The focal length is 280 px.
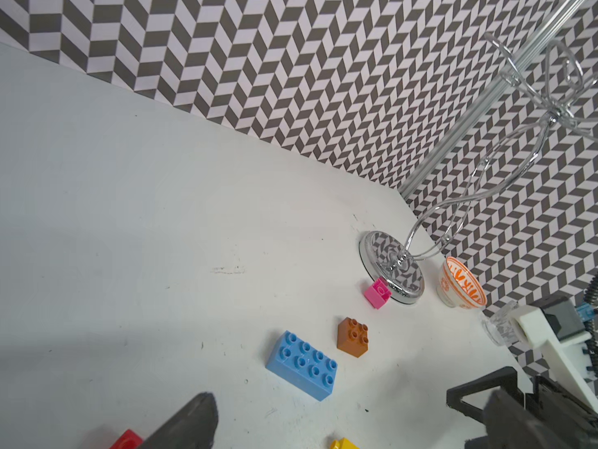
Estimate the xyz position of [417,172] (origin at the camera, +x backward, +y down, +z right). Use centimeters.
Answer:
(-82.8, -15.2, 37.8)

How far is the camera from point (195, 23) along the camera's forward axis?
0.41 m

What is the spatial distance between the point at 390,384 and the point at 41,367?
31.8 cm

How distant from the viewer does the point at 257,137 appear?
22.31 inches

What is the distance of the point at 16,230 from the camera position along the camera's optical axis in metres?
0.24

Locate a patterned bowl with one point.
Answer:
(461, 284)

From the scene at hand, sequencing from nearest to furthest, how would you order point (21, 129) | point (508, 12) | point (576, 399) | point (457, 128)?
point (576, 399) → point (21, 129) → point (508, 12) → point (457, 128)

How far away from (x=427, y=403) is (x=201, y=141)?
0.47 meters

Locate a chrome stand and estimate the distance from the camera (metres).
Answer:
(391,266), 0.463 metres

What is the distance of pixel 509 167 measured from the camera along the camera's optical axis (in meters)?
0.66

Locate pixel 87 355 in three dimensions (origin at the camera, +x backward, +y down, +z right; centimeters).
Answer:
(-20.4, 8.5, -14.2)

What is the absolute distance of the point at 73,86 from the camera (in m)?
0.38

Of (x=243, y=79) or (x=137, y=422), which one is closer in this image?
(x=137, y=422)

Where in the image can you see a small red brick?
(118, 447)

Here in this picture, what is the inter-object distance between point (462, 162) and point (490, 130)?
0.334 feet

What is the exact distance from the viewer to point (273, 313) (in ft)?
0.99

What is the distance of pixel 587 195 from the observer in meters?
0.53

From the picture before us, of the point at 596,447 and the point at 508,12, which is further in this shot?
the point at 508,12

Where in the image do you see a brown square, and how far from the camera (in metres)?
[352,336], 0.309 metres

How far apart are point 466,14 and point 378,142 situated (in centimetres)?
28.8

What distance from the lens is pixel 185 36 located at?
42.1 centimetres
